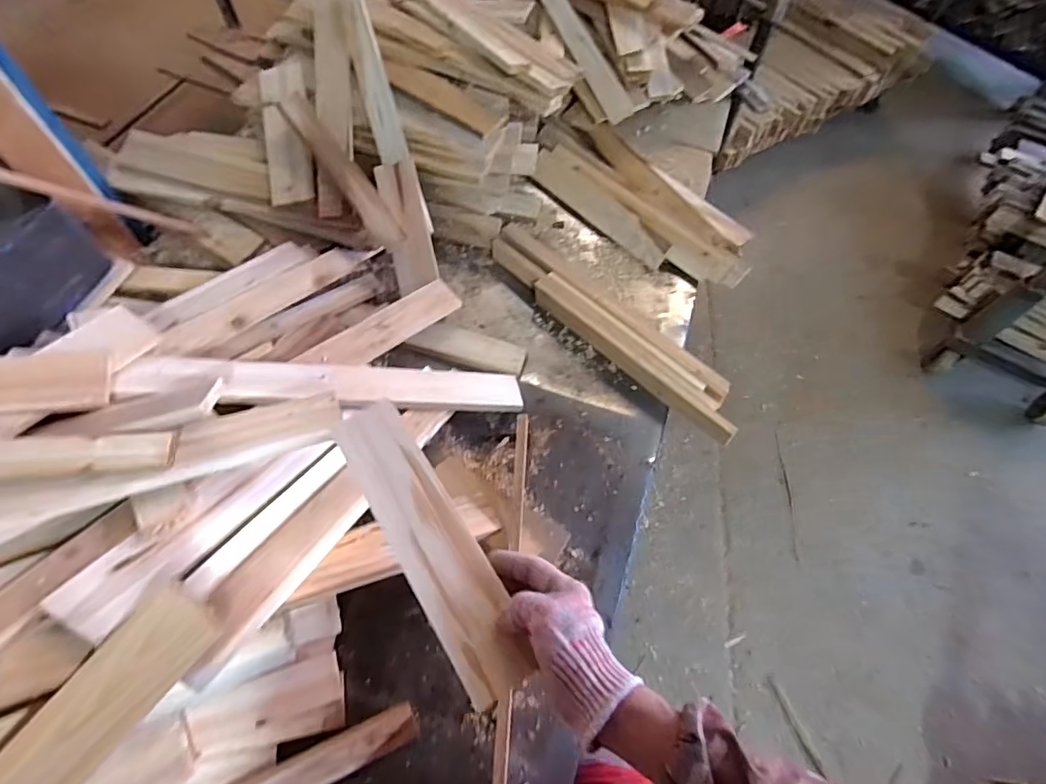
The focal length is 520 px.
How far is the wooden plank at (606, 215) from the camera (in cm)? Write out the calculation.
Edge pixels: (538, 155), (663, 252)
Physical size: about 31.7 cm
Apparent size = sqrt((663 - 538)^2 + (252 - 155)^2) = 158 px
Distance = focal length * physical size / apparent size = 520 * 31.7 / 158 = 104.3 cm
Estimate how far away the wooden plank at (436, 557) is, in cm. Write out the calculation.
Edge pixels: (363, 407), (511, 689)
Physical size: about 29.8 cm
Apparent size = sqrt((511 - 363)^2 + (689 - 407)^2) = 318 px
Distance = focal length * physical size / apparent size = 520 * 29.8 / 318 = 48.7 cm
